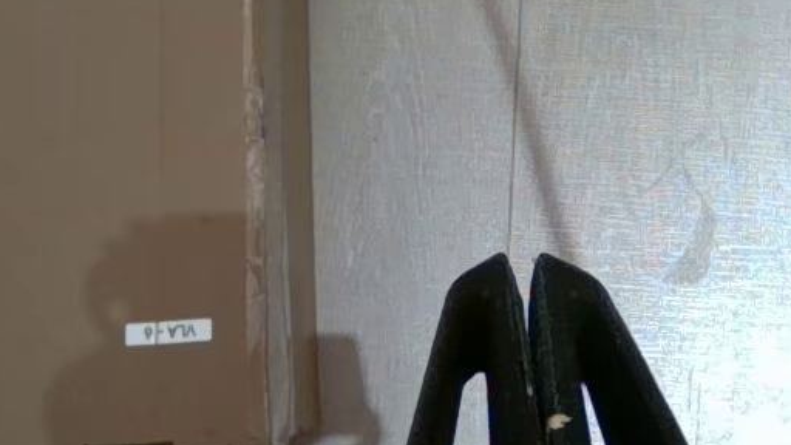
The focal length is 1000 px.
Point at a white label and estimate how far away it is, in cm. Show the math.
Location: (170, 331)
Edge pixels: (122, 336), (213, 330)
Size in the image = sqrt((213 - 122)^2 + (336 - 330)^2) = 91 px
Real size: about 4.3 cm
Distance = focal length * real size / size in the image = 1000 * 4.3 / 91 = 47.3 cm
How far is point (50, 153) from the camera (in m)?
0.482
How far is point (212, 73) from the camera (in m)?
0.481
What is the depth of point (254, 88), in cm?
48.2
